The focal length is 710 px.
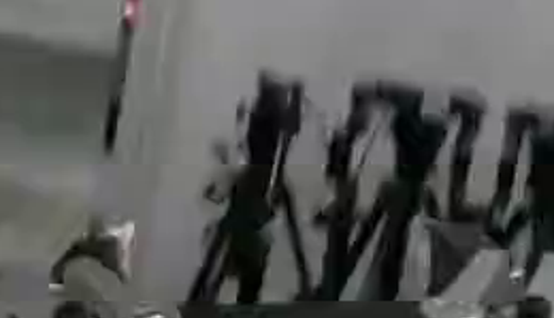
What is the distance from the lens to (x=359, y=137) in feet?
4.228

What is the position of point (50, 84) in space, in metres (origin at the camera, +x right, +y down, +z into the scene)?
(-0.460, -0.151, 1.408)

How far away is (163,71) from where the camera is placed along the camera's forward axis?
4.987ft

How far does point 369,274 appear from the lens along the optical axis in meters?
1.297

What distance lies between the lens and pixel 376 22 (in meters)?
1.619

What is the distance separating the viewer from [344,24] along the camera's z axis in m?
1.603

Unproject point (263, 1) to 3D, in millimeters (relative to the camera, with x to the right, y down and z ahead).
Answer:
(-32, -353, 1557)

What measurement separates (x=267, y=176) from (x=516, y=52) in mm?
842

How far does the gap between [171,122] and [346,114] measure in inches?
15.70

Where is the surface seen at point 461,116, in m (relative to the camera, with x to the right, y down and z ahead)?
(0.354, -0.084, 1.366)

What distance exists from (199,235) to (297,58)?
1.496 ft

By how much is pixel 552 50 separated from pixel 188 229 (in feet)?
3.159

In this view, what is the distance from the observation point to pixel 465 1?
1.655m

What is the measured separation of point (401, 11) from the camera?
1633 millimetres

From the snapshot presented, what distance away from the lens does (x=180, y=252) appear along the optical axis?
159.7 centimetres

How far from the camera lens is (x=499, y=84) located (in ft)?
5.491

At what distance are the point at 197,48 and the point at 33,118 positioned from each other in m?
0.379
